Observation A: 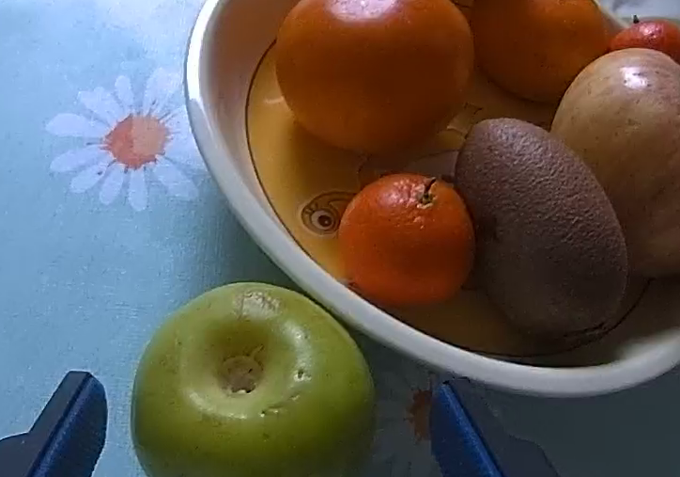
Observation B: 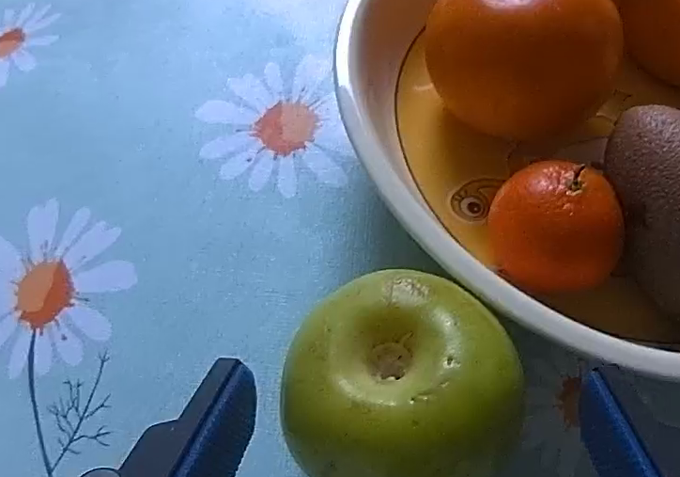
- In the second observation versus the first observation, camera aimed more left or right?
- left
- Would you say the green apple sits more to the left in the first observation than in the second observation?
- yes
